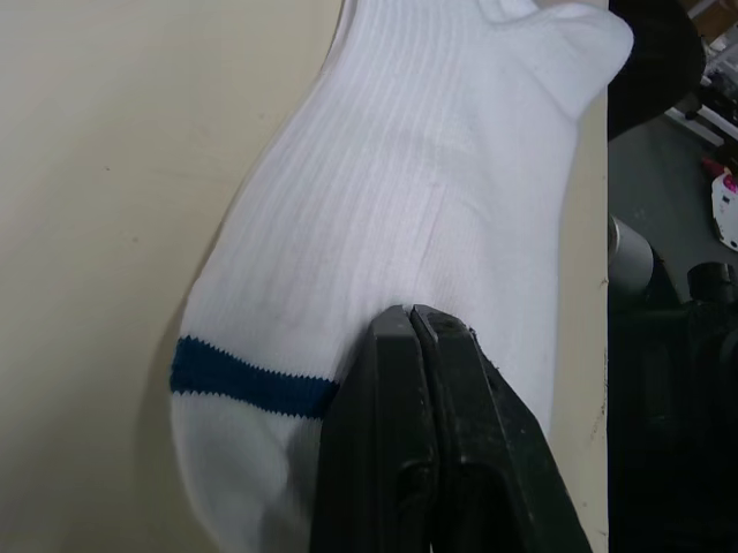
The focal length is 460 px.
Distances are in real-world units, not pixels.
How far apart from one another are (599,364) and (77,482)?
0.120m

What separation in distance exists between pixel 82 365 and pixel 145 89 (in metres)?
0.066

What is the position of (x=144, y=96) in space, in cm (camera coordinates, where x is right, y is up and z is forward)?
(-5.2, 4.2, 10.5)

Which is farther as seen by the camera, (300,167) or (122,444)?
(300,167)

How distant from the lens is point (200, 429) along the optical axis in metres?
0.072

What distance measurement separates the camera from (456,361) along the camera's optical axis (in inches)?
2.69

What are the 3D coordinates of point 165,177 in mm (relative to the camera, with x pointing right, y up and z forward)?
(-44, 21, 97)

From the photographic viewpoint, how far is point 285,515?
71mm

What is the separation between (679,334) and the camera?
257 millimetres

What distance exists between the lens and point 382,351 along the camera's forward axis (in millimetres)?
70

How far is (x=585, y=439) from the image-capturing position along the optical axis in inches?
4.36

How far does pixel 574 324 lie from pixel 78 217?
12.1cm

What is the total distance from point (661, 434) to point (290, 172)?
0.238 m

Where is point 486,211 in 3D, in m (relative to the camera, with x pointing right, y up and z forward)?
(0.031, 0.017, 0.120)

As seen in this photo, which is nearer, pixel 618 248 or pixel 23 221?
pixel 23 221

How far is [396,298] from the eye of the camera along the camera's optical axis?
0.097 meters

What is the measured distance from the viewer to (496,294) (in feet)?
0.364

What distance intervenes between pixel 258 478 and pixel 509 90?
13.4 centimetres

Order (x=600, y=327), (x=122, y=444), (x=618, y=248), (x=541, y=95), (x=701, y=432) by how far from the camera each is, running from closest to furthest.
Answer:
(x=122, y=444) → (x=600, y=327) → (x=541, y=95) → (x=701, y=432) → (x=618, y=248)

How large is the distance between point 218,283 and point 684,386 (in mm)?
253

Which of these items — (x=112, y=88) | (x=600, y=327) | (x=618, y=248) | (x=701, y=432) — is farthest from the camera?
(x=618, y=248)

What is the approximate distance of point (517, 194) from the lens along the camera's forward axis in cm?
13.0

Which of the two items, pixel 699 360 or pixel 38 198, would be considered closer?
pixel 38 198
